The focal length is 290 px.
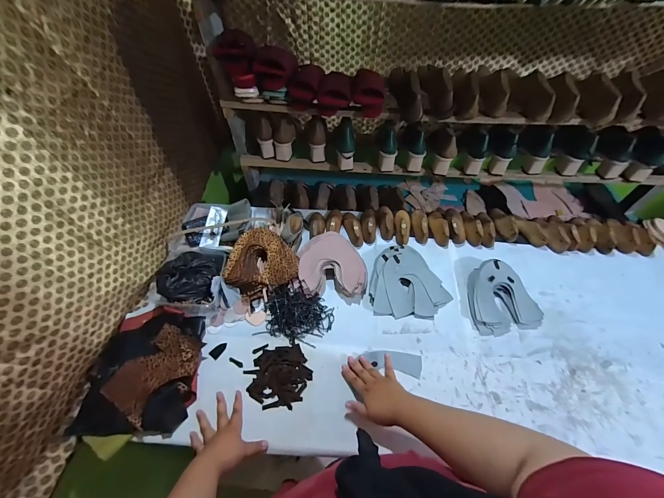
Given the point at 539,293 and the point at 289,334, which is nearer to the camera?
the point at 289,334

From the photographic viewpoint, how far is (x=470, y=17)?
89.9cm

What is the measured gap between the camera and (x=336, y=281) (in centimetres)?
78.7

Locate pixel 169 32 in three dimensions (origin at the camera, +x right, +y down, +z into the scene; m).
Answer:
(-0.483, -0.644, 0.853)

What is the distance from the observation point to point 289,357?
67.5 cm

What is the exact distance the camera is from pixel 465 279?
820 millimetres

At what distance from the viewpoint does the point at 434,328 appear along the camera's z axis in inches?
29.01

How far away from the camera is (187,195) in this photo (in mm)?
963

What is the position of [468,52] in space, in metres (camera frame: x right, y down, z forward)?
(0.468, -0.674, 0.982)

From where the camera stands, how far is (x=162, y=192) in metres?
0.84

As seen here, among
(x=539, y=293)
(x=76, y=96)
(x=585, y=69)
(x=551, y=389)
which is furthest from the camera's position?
(x=585, y=69)

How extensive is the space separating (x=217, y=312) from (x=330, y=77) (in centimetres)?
71.0

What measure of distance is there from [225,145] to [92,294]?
35.30 inches

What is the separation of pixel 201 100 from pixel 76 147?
0.61 m

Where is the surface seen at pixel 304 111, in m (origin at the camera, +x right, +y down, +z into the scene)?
(-0.078, -0.391, 0.814)

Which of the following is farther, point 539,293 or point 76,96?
point 539,293

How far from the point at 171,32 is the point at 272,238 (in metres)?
0.70

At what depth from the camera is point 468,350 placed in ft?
2.30

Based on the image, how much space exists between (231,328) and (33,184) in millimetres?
472

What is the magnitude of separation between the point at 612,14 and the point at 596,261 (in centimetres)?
77.1

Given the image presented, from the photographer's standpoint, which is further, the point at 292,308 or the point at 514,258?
the point at 514,258

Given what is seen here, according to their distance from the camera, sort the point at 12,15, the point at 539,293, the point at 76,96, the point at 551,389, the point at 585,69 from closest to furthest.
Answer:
the point at 12,15, the point at 76,96, the point at 551,389, the point at 539,293, the point at 585,69

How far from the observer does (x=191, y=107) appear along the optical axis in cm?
100.4
